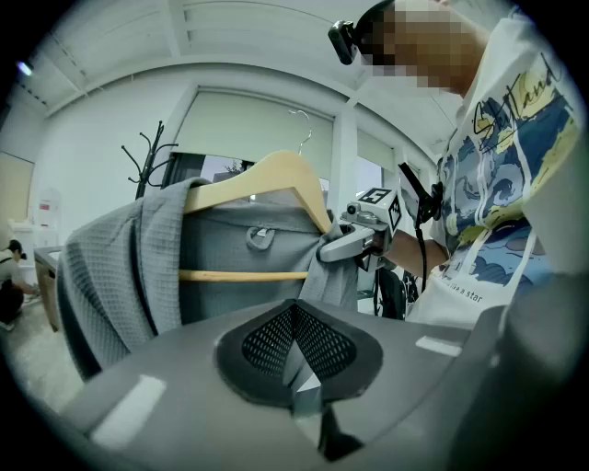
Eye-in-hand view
measured depth of point (255,129): 103.0 cm.
point (243,165) range from camera: 110.6 cm.
point (383,220) compared to point (273,123), nearer: Point (383,220).
distant one of point (233,110), point (346,254): Point (233,110).
point (243,165) to point (233,110) straight line: 55.2 cm.
depth of point (239,153): 101.2 cm.
d(point (273,123), point (255,129)): 18.2 cm.
